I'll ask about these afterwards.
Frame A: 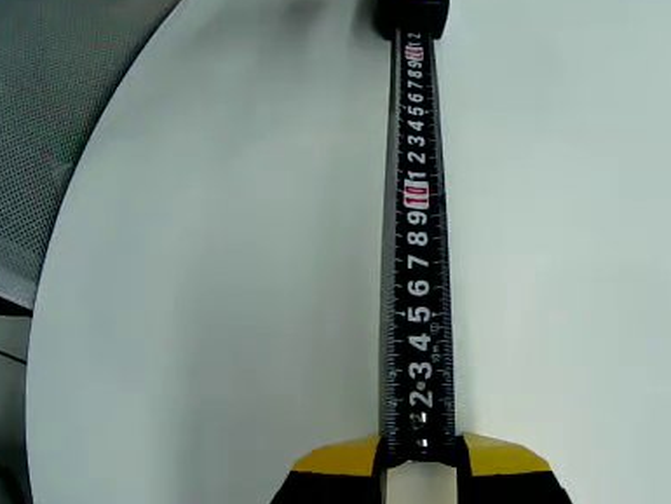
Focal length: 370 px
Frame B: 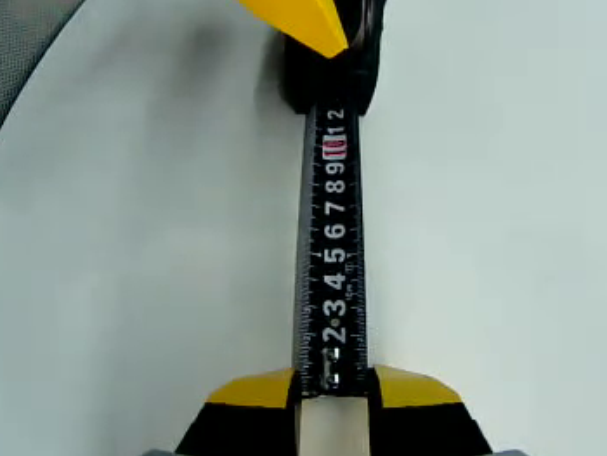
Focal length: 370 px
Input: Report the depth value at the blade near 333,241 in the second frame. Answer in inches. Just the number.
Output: 5.4
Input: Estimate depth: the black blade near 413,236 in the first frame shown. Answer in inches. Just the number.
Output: 5.3
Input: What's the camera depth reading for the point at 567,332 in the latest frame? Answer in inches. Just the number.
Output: 5.0
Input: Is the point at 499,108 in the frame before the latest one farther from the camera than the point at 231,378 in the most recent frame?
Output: yes
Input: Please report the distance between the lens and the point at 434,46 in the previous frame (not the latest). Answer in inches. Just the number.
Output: 7.5
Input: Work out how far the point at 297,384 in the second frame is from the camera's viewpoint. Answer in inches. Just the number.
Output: 4.2
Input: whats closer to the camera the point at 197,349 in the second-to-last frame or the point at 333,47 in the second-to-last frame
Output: point at 197,349 in the second-to-last frame
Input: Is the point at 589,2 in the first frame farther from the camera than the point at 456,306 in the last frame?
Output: yes
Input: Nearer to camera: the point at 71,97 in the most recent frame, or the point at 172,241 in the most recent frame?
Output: point at 172,241 in the most recent frame
